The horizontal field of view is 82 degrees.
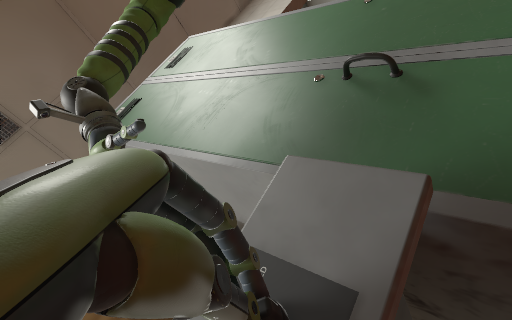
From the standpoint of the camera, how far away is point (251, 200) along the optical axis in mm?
646

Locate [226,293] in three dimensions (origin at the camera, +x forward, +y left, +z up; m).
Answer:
(0.119, 0.012, -0.054)

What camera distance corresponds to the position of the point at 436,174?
359mm

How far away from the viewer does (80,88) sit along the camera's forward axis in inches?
19.86

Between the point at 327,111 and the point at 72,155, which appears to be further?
the point at 72,155

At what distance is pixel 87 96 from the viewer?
0.495 meters

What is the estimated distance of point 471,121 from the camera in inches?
15.16

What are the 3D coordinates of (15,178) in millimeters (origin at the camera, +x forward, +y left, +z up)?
(72, 58, -4)

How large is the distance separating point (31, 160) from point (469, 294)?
204.9 cm

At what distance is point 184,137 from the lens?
2.310 feet

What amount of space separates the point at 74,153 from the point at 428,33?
1967 mm

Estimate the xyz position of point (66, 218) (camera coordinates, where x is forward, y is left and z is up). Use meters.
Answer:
(0.064, 0.041, -0.013)

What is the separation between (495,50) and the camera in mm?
446

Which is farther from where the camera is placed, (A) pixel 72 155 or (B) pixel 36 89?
(A) pixel 72 155

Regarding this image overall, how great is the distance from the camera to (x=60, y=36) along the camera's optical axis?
5.661 ft

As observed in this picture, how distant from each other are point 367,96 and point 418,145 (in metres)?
0.144

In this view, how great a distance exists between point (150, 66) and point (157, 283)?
2318mm

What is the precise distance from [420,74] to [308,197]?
37.4 cm

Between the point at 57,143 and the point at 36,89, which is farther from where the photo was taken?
the point at 57,143

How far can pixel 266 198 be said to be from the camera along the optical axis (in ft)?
0.852

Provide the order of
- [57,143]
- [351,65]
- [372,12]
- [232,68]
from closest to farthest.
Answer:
1. [351,65]
2. [372,12]
3. [232,68]
4. [57,143]

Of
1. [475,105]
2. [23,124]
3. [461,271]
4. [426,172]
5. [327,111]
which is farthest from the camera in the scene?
[23,124]

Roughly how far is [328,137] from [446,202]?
0.247 metres
